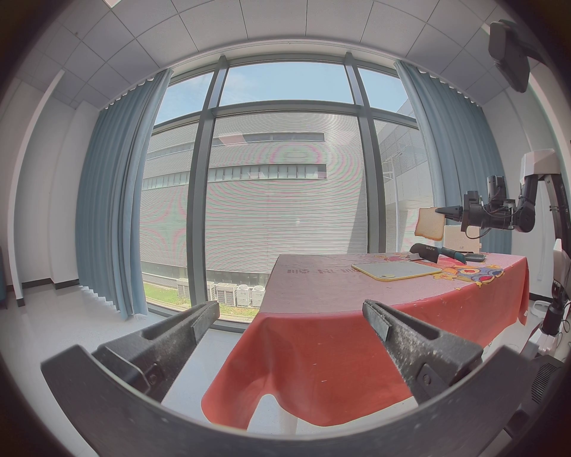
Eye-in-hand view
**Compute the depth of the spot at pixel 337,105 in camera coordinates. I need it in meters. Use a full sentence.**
In this image, the depth of the spot at pixel 337,105 is roughly 1.16 m.

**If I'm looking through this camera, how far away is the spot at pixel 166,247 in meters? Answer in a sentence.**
The distance between the camera and the spot at pixel 166,247 comes out to 1.26 m.

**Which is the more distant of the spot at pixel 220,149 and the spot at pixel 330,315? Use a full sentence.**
As for the spot at pixel 220,149 and the spot at pixel 330,315, the farther away is the spot at pixel 220,149.

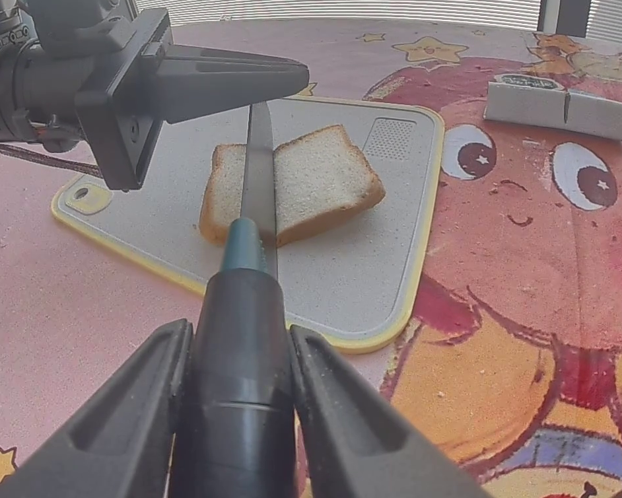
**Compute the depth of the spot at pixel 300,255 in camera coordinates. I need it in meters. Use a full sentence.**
In this image, the depth of the spot at pixel 300,255 is roughly 0.18 m.

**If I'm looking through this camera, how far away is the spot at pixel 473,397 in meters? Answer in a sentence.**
The distance between the camera and the spot at pixel 473,397 comes out to 0.14 m.

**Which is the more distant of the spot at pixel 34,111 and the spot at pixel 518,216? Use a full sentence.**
As for the spot at pixel 34,111 and the spot at pixel 518,216, the farther away is the spot at pixel 518,216.

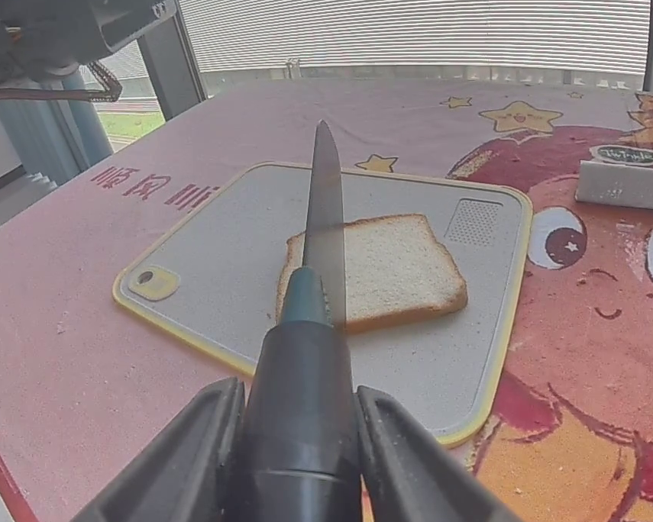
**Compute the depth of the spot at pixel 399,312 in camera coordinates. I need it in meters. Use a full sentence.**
In this image, the depth of the spot at pixel 399,312 is roughly 0.21 m.

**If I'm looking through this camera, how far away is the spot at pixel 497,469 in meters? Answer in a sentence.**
The distance between the camera and the spot at pixel 497,469 comes out to 0.15 m.

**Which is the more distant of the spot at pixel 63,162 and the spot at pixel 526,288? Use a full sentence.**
As for the spot at pixel 63,162 and the spot at pixel 526,288, the farther away is the spot at pixel 63,162.

